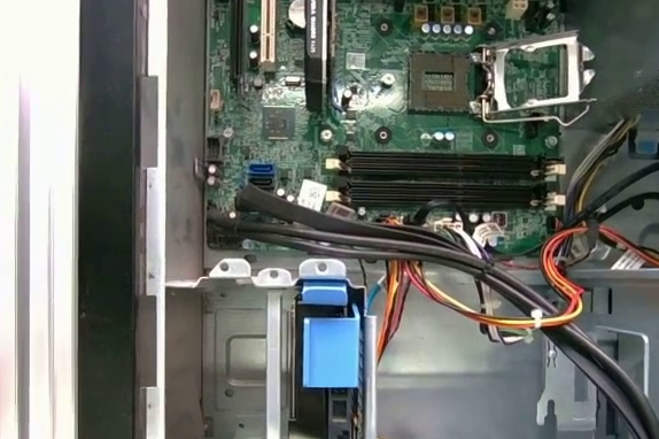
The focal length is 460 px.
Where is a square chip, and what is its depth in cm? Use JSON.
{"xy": [279, 120], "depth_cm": 30.8}
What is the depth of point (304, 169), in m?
0.31
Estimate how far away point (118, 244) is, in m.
0.15
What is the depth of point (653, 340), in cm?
22.9
